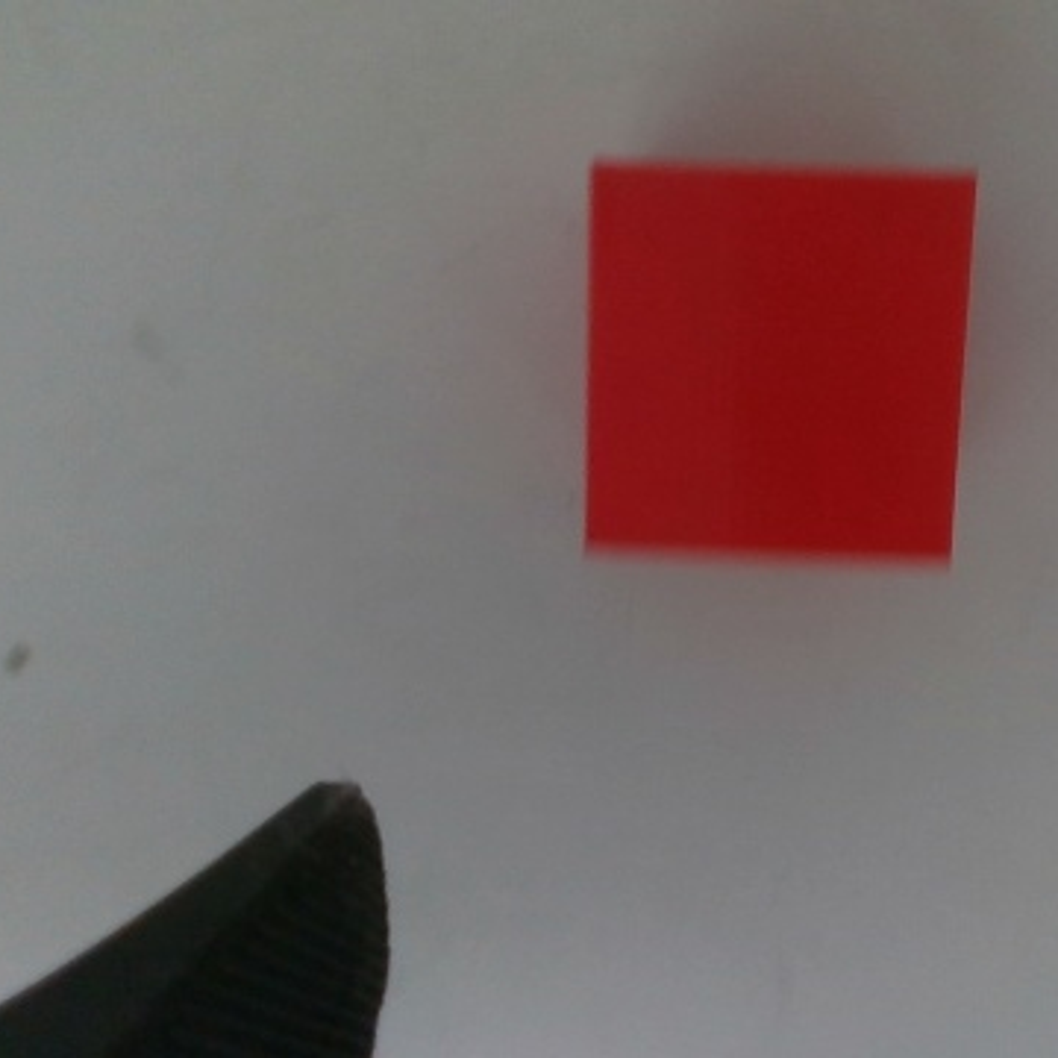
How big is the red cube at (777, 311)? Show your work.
Real size ≈ 5.0 cm
Edge pixels: (768, 554), (783, 169)
Size in pixels = sqrt((783 - 768)^2 + (554 - 169)^2) = 385 px
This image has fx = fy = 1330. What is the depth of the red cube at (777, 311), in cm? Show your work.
Distance = focal length * real size / size in pixels = 1330 * 5.0 / 385 = 17.3 cm
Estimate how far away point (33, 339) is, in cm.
22.5
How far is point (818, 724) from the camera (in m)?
0.237
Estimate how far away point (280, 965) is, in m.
0.094
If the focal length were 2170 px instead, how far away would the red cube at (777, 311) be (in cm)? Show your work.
Distance = focal length * real size / size in pixels = 2170 * 5.0 / 385 = 28.2 cm
